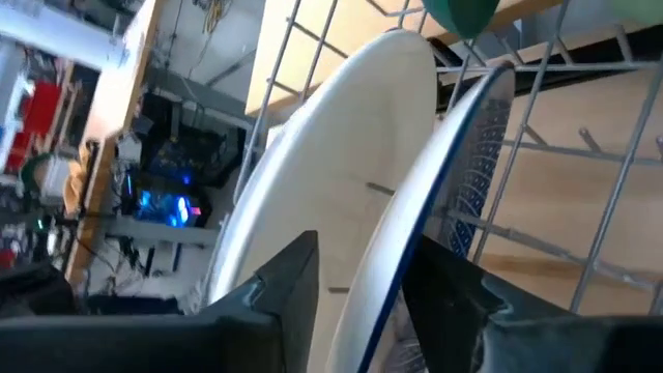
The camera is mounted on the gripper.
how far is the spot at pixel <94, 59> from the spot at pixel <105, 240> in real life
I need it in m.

0.8 m

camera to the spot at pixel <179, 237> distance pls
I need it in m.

1.8 m

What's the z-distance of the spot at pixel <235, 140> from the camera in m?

2.0 m

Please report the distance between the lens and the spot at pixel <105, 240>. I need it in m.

1.5 m

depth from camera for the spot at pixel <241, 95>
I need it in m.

2.3 m

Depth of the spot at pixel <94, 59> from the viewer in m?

1.4 m

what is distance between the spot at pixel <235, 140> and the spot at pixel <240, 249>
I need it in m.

2.1 m

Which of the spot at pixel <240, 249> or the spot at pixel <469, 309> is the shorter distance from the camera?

the spot at pixel <469, 309>

